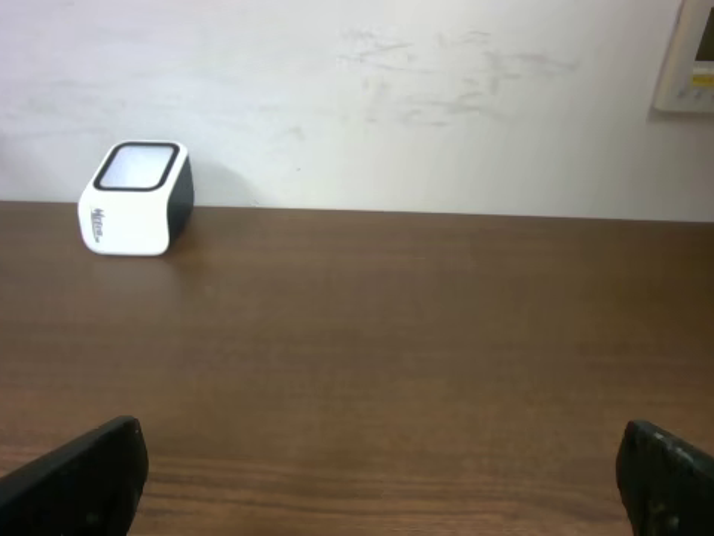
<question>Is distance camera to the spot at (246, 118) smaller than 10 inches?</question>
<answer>No</answer>
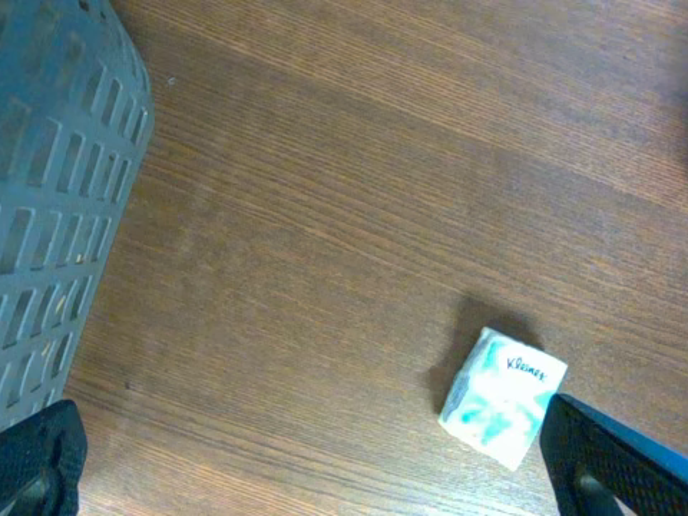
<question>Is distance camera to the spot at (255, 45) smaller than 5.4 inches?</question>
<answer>No</answer>
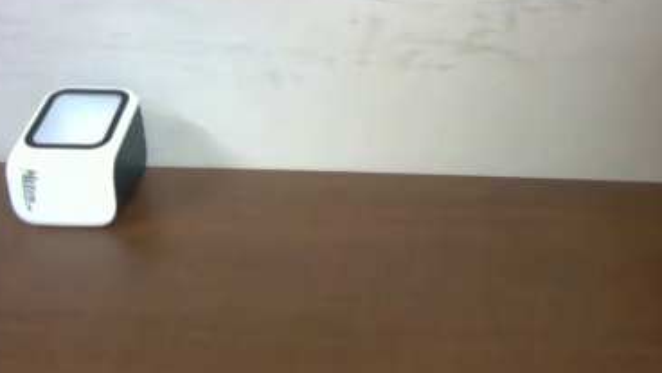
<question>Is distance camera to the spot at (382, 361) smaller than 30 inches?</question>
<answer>Yes</answer>
